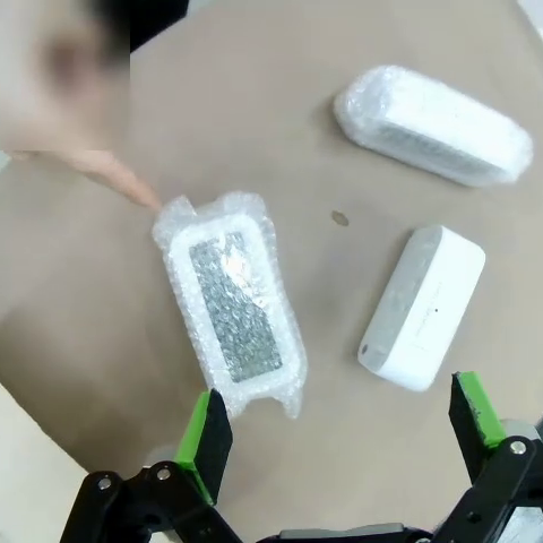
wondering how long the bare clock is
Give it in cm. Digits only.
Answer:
13.3
